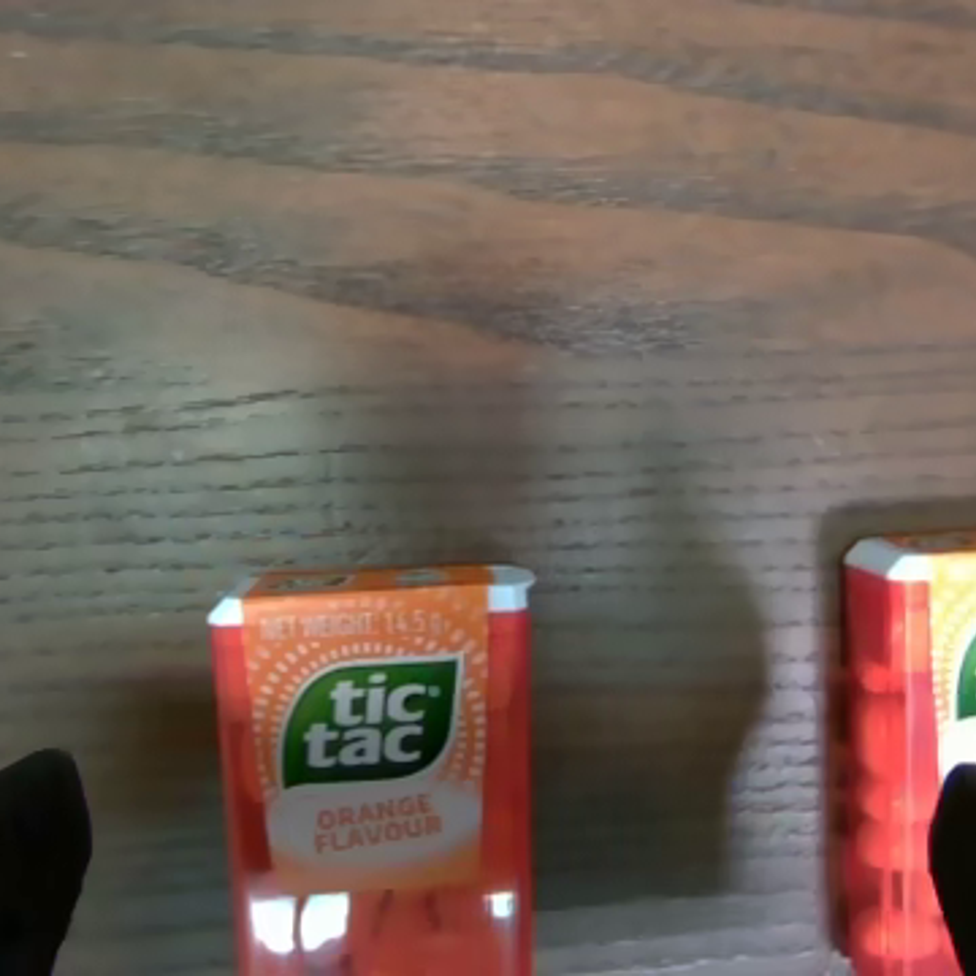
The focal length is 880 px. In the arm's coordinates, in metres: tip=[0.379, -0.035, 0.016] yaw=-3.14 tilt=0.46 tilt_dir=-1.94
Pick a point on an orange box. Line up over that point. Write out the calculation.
Orange box: at (367, 654)
Where the gripper would land: (483, 777)
Offset right in the image ≈ -0.014 m
Offset up in the image ≈ 0.016 m
Image right, in the arm's axes = (cos(yaw), sin(yaw)) = (cos(-3.14), sin(-3.14)) = (-1.000, -0.002)
Image up, in the arm's axes = (-sin(yaw), cos(yaw)) = (0.002, -1.000)
Move = offset right × image right + offset up × image up = -0.014 × (-1.000, -0.002) + 0.016 × (0.002, -1.000) = (0.014, -0.016) m
New position = tip + move = (0.379, -0.035) + (0.014, -0.016) = (0.393, -0.051) m
Distance to move = √(0.014² + (-0.016)²) = 0.021 m
Lined up before the move (within 0.02 m)? 0.021 ≥ 0.02, so no
